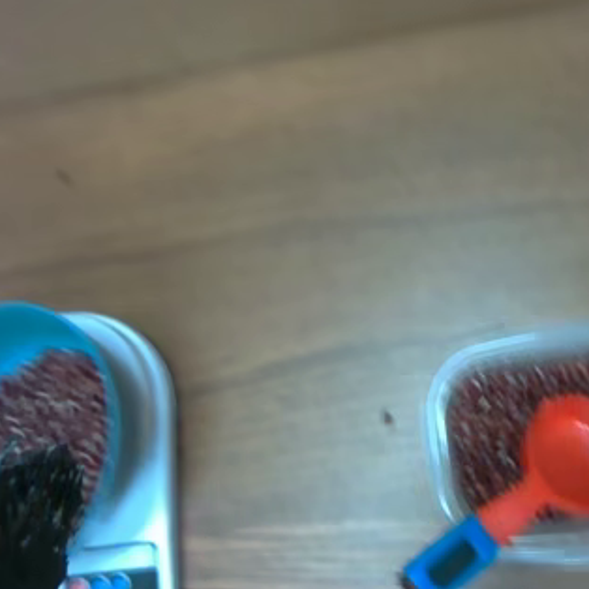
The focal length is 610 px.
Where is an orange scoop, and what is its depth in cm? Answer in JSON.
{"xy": [582, 462], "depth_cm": 33.9}
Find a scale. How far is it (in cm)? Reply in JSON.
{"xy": [124, 561], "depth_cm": 39.2}
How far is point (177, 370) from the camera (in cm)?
44.8
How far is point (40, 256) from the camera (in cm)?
49.7
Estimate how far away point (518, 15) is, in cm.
49.4
